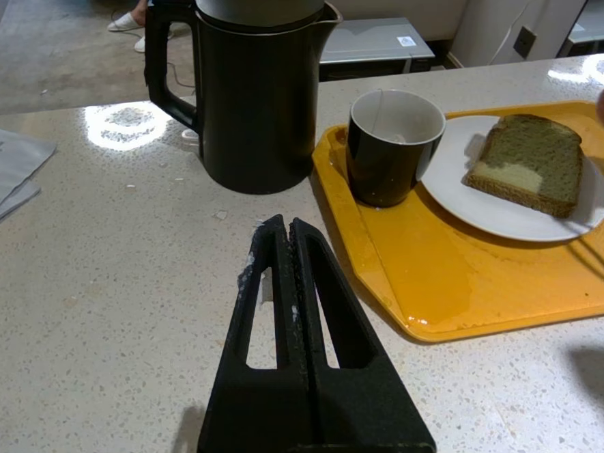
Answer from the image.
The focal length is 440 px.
To get the white plate at x=493, y=214 centred in the shot as soon as possible, should the camera turn right or left? Return JSON.
Answer: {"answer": "right"}
If pixels are streamed from the bottom row upward, does the mug arrive before the kettle? Return JSON.
Answer: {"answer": "yes"}
If someone who confuses left with right were asked to point at the object on the right here, which would they point at, the mug or the kettle? Return JSON.
Answer: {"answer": "the kettle"}
If the kettle drifted to the right in the image and the mug didn't move, would the two get closer horizontally? Return JSON.
Answer: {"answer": "yes"}
